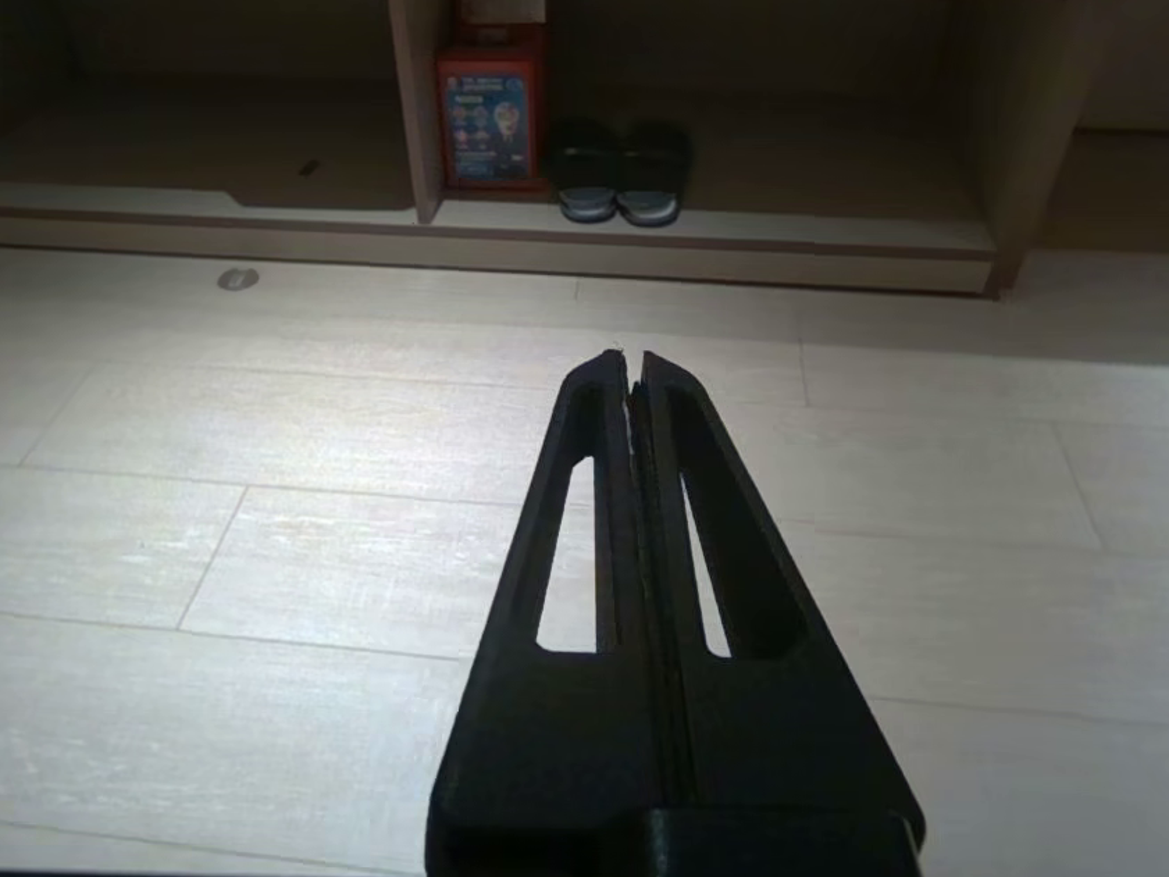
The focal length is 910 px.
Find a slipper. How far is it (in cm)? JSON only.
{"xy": [581, 142], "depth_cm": 137.2}
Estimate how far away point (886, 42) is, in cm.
150.2
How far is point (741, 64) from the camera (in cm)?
155.9
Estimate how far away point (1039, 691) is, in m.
0.818
